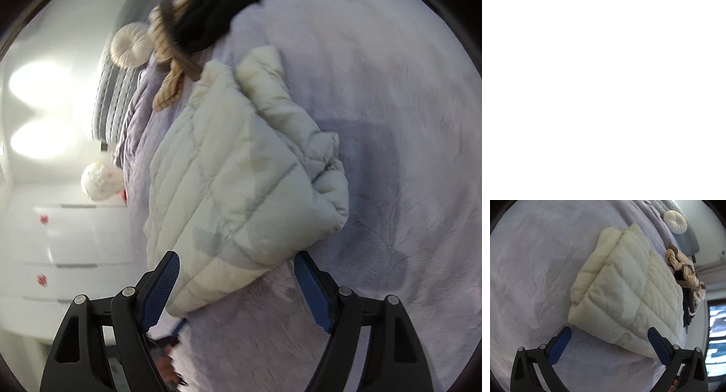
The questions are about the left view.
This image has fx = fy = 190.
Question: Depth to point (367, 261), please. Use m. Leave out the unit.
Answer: 0.104

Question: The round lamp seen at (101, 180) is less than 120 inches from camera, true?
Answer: Yes

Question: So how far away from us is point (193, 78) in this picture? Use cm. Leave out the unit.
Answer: 34.0

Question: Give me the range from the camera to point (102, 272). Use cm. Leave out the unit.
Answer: 143.4

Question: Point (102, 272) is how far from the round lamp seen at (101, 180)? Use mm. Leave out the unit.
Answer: 990

